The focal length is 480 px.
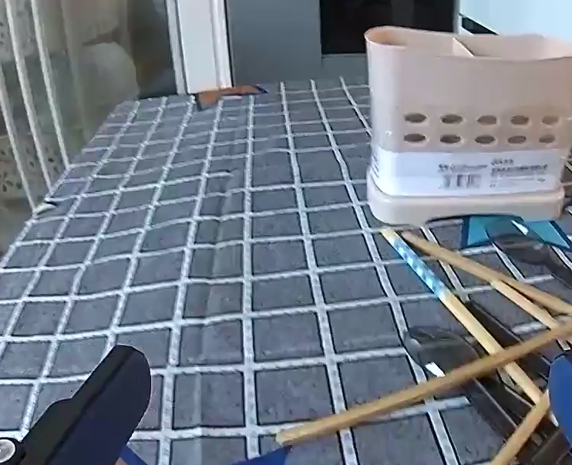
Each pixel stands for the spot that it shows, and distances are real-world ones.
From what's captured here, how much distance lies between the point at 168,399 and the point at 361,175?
0.26 m

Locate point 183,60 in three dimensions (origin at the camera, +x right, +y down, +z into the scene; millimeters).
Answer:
(-154, -247, 653)

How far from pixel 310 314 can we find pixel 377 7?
1.93m

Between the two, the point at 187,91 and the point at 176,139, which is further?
the point at 187,91

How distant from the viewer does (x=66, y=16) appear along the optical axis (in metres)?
0.68

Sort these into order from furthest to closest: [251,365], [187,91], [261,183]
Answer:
[187,91]
[261,183]
[251,365]

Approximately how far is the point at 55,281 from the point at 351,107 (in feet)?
1.31

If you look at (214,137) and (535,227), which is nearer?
(535,227)

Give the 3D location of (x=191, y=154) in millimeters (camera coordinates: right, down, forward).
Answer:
(-100, -81, 490)

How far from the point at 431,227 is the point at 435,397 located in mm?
153

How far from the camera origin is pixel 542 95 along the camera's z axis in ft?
0.90

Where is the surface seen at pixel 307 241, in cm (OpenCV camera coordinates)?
(1.5, 0.7, 33.6)

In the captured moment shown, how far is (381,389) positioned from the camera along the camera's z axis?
22.3cm

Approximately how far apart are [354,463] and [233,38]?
2.04 m

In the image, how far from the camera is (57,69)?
696mm

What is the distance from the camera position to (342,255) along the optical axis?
31.9 centimetres

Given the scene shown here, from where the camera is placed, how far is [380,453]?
0.19 meters

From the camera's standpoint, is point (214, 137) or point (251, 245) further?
point (214, 137)

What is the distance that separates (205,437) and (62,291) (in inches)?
6.71

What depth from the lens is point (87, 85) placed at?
2.456 feet

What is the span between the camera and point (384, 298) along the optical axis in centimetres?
27.8

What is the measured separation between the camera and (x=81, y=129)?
77.1 centimetres

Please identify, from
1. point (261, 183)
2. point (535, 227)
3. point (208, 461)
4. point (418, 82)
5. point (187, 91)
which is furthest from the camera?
point (187, 91)
